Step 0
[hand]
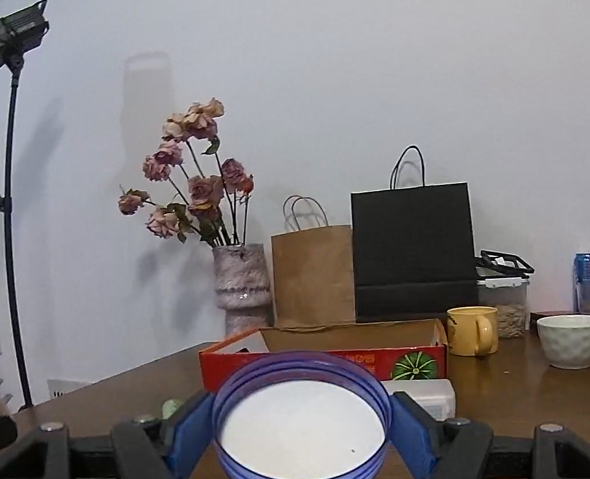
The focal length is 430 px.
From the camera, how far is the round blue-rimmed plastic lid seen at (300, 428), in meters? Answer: It's roughly 0.124 meters from the lens.
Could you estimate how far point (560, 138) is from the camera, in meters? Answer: Estimated at 0.842 meters.
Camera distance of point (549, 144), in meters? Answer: Looks like 0.853 meters.
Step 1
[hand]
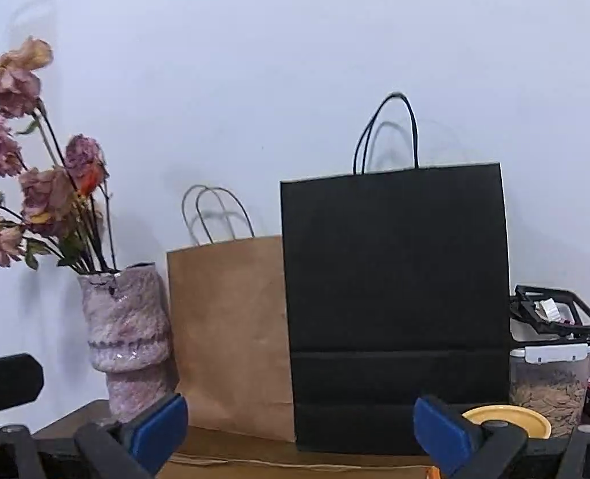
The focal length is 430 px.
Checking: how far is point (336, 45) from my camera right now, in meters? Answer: The depth is 0.567 meters.
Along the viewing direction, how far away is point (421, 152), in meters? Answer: Roughly 0.540 meters from the viewpoint.
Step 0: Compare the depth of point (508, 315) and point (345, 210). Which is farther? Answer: The more distant is point (345, 210).
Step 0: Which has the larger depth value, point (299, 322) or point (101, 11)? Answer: Point (101, 11) is farther.
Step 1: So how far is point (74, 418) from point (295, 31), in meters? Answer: Best guess: 0.711 meters.
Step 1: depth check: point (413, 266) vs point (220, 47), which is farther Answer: That's point (220, 47).
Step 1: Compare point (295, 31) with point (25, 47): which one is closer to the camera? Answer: Point (25, 47).
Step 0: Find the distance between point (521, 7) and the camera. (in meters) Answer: That's 0.871 meters.
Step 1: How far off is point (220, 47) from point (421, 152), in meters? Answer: Approximately 0.349 meters.
